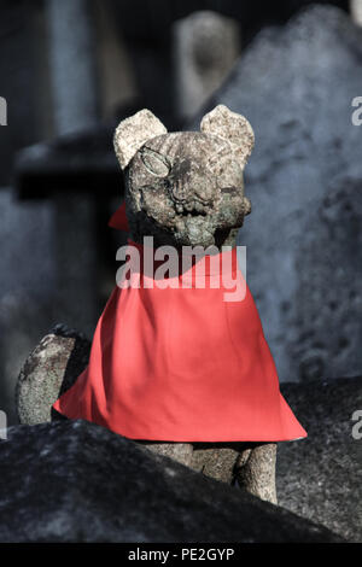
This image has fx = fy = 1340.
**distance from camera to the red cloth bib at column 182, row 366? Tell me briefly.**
155 centimeters.

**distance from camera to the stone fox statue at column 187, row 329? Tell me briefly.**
156 centimeters.

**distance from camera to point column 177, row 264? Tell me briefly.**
159 centimeters.

